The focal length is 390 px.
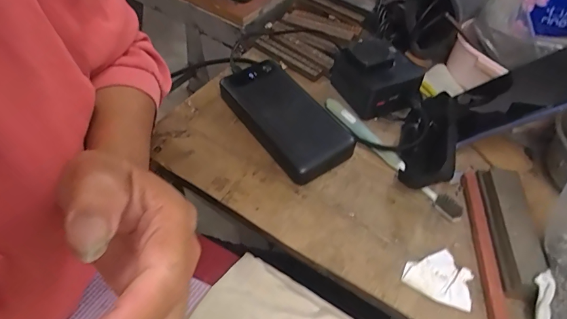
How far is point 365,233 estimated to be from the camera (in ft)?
1.145

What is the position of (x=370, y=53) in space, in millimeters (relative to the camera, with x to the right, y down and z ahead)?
(94, -113, 418)

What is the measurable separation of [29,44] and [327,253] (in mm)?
257

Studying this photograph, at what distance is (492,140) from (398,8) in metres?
0.232

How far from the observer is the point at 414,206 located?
1.209 ft

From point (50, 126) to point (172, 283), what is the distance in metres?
0.135

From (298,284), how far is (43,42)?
10.50 inches

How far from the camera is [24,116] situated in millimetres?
203

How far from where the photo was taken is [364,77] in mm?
403

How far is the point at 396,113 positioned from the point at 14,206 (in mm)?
362

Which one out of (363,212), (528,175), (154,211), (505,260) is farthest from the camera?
(528,175)

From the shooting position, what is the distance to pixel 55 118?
0.726ft

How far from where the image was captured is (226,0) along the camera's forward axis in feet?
2.124

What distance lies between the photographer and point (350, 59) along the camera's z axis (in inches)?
16.53

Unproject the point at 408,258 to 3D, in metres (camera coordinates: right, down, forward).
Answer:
(0.107, 0.085, 0.335)

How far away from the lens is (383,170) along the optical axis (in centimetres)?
39.3

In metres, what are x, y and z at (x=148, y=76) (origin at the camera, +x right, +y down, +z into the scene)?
(-0.115, -0.071, 0.333)

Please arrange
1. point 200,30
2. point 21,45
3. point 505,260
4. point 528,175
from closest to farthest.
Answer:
point 21,45
point 505,260
point 528,175
point 200,30

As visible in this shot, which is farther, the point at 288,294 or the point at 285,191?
the point at 285,191

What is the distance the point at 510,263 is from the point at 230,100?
308mm

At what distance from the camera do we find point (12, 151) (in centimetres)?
19.7

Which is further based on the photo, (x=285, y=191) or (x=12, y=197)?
(x=285, y=191)

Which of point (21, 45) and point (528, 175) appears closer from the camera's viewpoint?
point (21, 45)
